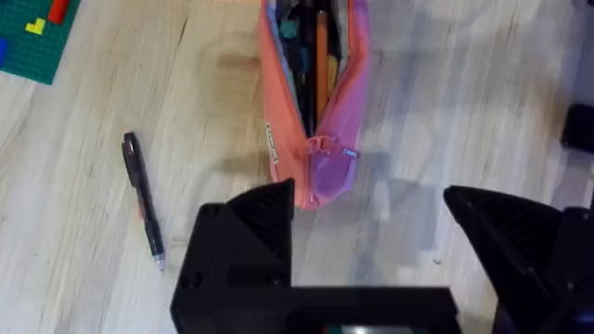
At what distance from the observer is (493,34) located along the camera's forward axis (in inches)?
13.99

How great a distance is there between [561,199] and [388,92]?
20.4 centimetres

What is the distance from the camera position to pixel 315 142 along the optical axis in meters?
0.254

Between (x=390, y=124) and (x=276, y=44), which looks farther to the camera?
(x=390, y=124)

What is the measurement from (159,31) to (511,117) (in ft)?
1.246

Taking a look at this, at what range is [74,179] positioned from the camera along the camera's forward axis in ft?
1.150

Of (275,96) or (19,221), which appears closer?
(275,96)

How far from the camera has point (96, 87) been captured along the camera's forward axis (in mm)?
357

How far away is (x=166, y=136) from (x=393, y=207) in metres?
0.244

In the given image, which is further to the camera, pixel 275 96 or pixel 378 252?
pixel 378 252

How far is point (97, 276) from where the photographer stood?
343 mm

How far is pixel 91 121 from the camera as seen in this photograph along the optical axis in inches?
13.96

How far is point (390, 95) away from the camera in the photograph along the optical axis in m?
0.352

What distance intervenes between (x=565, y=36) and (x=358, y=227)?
295 mm

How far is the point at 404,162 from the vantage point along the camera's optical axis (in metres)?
0.346

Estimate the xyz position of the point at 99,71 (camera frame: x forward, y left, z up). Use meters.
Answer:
(0.358, 0.206, 0.105)

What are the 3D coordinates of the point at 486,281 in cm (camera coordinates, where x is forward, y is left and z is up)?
(33.6, -19.1, -11.0)

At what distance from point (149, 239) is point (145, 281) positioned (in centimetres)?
4.4

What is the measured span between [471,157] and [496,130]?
0.126ft

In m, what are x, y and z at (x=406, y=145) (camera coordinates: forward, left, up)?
(0.347, -0.115, 0.026)

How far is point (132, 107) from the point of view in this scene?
0.355m
